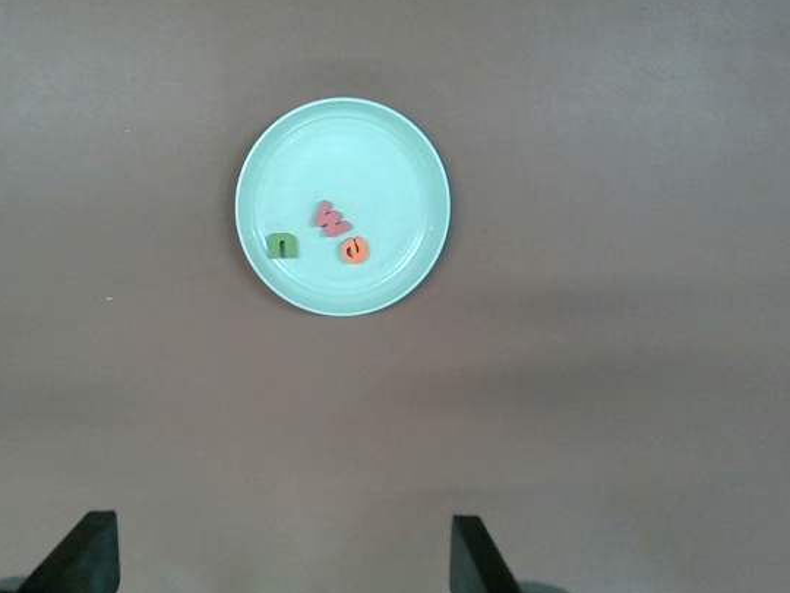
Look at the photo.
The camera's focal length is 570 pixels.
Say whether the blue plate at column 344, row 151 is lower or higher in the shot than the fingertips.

higher

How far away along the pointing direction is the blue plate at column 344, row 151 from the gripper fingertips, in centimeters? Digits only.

38.4

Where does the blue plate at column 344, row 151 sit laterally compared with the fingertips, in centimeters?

right 3.1

